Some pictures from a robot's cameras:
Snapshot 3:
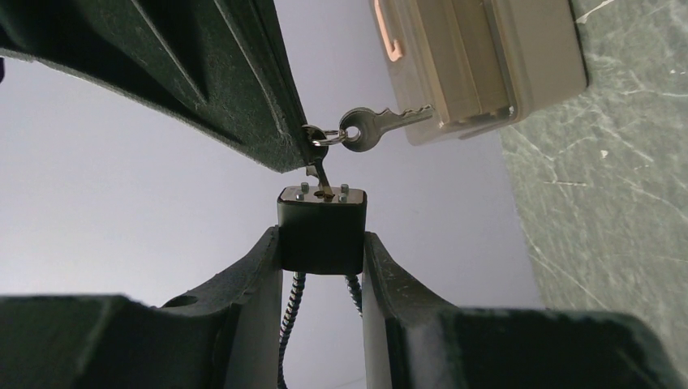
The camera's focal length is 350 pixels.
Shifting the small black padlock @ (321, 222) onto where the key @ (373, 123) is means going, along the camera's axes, 0.7 in to the right, 1.4 in up and 0.2 in back.
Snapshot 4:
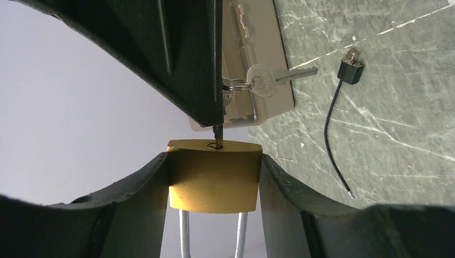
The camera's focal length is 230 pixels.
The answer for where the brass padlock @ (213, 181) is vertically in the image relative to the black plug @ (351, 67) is down.
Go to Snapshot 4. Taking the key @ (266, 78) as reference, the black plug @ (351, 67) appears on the right side in the photo.
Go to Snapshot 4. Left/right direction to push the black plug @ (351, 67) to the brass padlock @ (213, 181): left.
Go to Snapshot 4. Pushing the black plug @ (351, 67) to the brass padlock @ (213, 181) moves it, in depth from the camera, closer
